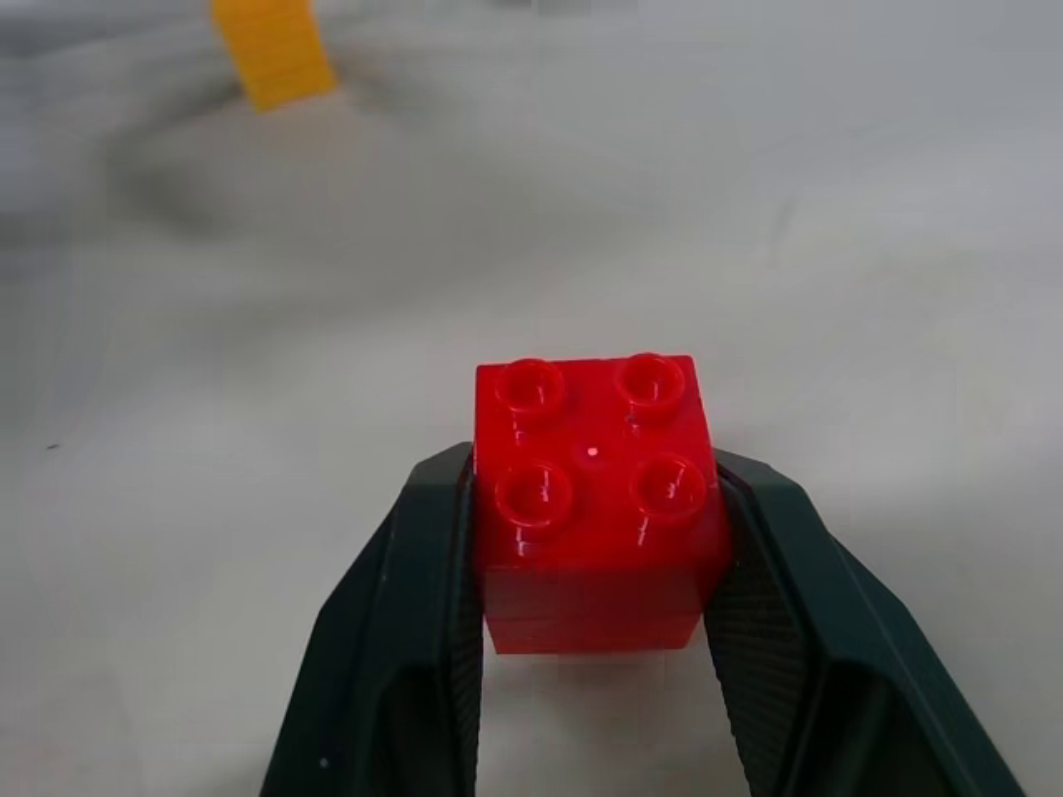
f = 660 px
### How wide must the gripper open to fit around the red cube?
0.029 meters

